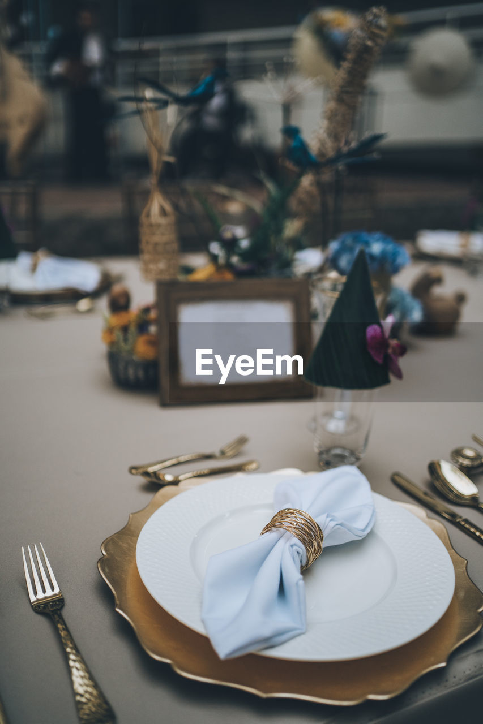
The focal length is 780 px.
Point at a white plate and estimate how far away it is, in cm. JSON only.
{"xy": [336, 584], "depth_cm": 63.1}
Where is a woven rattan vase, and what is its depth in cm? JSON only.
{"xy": [157, 214], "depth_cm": 127.9}
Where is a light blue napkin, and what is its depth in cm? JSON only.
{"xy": [276, 563], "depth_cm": 60.6}
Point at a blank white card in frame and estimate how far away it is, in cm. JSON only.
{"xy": [235, 336], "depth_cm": 100.9}
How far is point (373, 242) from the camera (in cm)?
105.2
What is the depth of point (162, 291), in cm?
99.3
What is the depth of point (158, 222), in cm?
126.7
